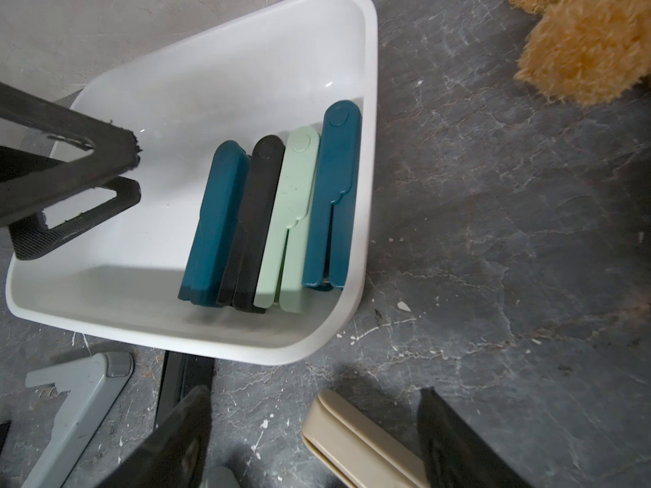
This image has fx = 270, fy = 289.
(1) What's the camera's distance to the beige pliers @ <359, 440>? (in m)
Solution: The distance from the camera to the beige pliers @ <359, 440> is 0.153 meters.
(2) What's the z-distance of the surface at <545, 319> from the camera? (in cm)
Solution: From the viewpoint of this photo, the surface at <545, 319> is 16.5 centimeters away.
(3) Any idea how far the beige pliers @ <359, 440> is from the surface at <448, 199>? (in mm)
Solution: Taking depth into account, the beige pliers @ <359, 440> and the surface at <448, 199> are 159 millimeters apart.
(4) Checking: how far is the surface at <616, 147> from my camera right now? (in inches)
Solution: From the viewpoint of this photo, the surface at <616, 147> is 7.0 inches away.
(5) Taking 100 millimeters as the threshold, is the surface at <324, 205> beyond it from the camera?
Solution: yes
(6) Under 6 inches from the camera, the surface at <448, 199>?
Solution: no
